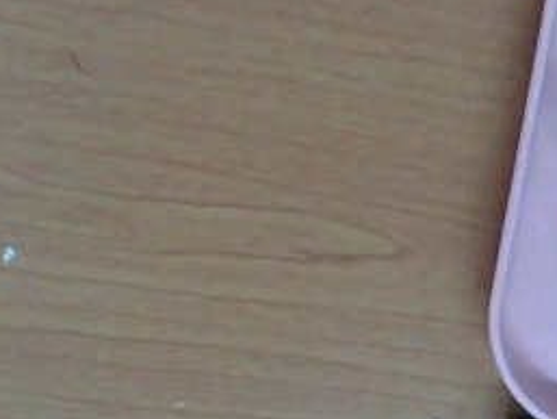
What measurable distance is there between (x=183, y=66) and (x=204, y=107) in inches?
0.47

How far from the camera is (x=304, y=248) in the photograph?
0.24 m

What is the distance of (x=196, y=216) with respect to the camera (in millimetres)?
241

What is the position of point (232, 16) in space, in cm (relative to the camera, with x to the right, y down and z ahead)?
(-1.1, -5.0, 23.8)

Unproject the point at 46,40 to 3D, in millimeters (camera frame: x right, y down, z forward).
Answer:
(-60, -44, 243)

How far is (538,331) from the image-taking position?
23.1cm

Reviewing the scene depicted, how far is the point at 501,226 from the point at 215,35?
93 mm

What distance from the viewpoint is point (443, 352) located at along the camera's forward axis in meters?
0.24

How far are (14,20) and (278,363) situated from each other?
0.12m

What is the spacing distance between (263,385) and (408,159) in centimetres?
7.6

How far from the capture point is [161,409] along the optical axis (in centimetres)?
24.4

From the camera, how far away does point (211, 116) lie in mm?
240

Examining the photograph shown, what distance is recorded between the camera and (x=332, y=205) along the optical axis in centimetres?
23.8

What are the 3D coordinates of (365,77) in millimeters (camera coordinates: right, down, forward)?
(24, -35, 236)

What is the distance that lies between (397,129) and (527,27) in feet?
0.15

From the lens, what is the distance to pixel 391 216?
0.24 meters

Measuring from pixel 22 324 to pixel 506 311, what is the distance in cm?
13.5

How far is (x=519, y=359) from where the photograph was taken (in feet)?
0.75
